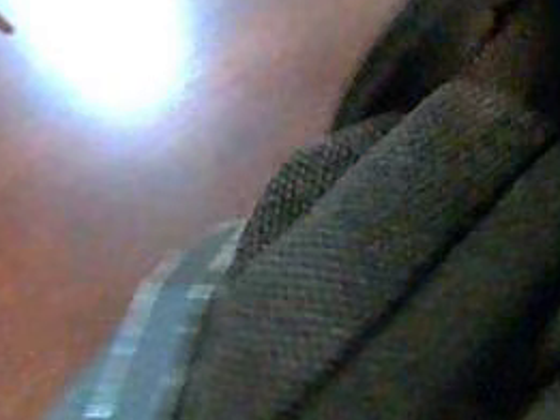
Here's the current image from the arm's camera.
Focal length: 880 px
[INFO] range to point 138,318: 0.082 m
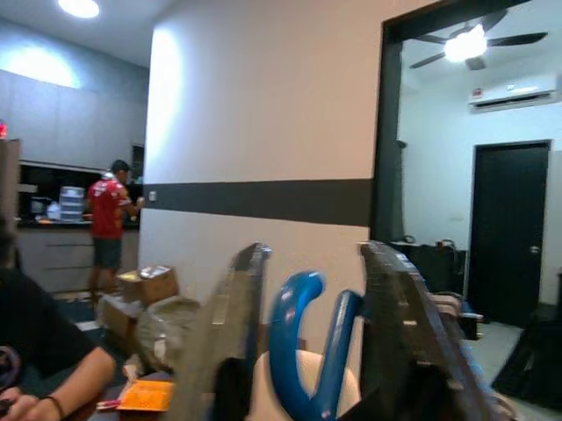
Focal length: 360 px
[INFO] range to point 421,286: 0.082 m
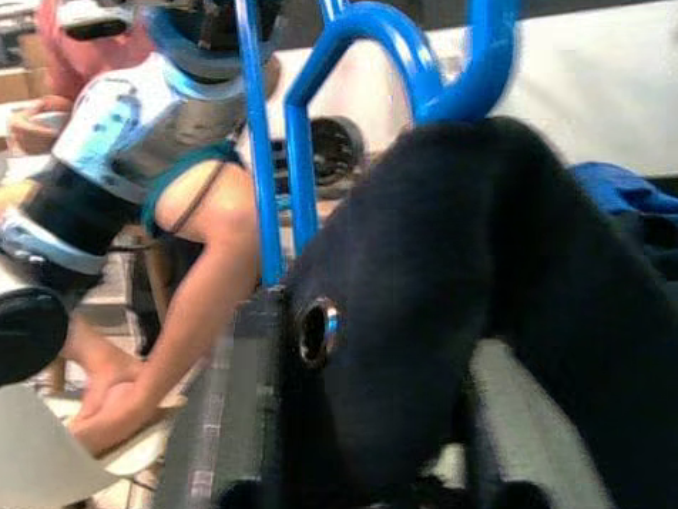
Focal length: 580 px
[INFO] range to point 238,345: 0.085 m
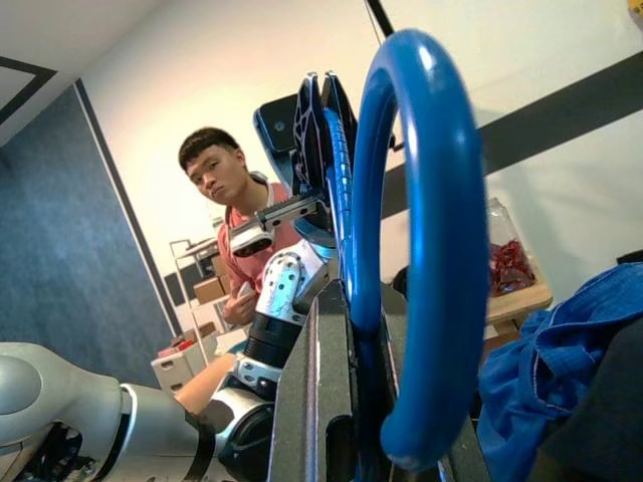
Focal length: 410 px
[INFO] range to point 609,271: 0.417 m
